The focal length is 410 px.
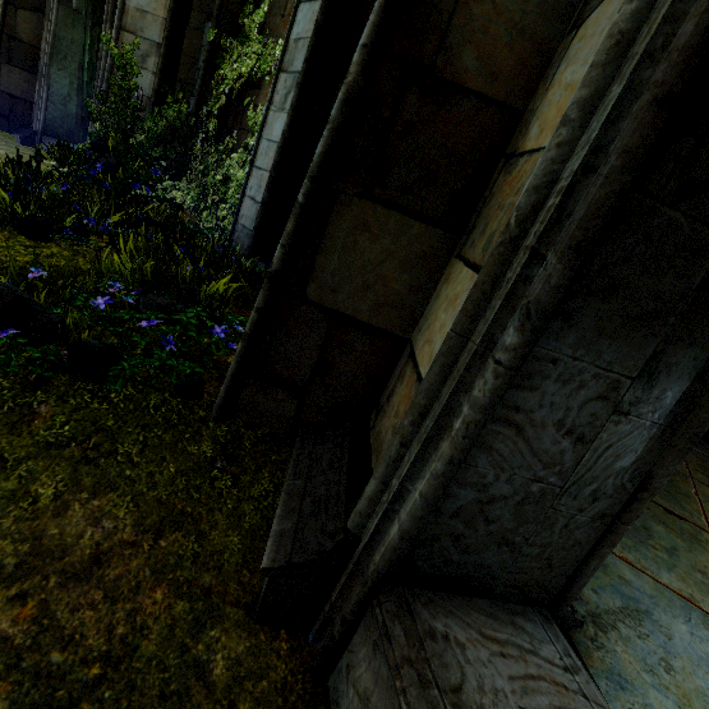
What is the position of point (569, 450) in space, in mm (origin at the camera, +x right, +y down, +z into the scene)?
(622, 279, 1164)

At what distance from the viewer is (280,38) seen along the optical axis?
250 inches

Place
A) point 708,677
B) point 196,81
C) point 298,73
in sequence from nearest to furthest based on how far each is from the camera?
1. point 708,677
2. point 298,73
3. point 196,81

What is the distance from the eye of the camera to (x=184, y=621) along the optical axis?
57.3 inches

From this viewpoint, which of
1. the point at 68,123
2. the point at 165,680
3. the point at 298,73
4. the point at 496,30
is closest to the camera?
the point at 165,680

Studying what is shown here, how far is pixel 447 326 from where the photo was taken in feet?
5.17

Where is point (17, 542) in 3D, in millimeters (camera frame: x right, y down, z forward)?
(-1185, 664, 1438)

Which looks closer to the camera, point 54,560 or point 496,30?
point 54,560

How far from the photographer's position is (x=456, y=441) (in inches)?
42.8

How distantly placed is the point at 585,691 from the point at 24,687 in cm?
164

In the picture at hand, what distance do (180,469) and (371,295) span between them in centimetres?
123

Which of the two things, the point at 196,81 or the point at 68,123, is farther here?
the point at 68,123

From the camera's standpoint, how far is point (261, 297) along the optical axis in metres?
1.97

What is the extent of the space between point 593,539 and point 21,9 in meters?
13.0

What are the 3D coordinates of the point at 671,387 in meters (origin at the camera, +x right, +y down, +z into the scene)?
(0.87, 0.09, 1.11)

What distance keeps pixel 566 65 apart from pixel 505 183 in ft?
1.33

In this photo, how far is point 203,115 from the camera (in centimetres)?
756

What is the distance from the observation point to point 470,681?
111cm

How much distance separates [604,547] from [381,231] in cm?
151

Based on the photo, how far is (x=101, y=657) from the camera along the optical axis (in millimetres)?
1284

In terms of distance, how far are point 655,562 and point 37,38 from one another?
13.4m

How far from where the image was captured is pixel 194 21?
744 centimetres

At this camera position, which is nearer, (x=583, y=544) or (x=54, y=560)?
(x=583, y=544)
